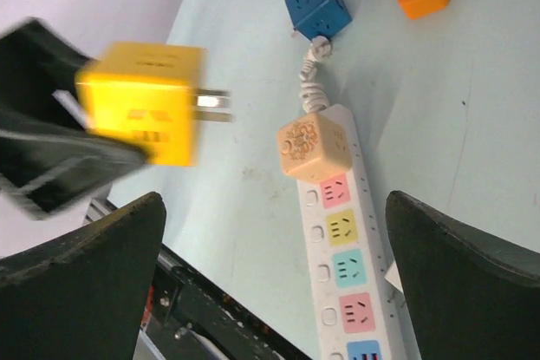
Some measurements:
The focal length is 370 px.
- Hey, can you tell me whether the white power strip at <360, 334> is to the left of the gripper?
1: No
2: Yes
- 1: No
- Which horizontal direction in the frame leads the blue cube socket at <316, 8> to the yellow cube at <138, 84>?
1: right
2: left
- 2: left
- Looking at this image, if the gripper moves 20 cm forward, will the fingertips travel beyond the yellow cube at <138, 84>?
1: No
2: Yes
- 2: Yes
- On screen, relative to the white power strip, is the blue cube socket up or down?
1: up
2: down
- 1: up
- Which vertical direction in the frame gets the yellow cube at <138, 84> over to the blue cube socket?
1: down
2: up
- 2: up
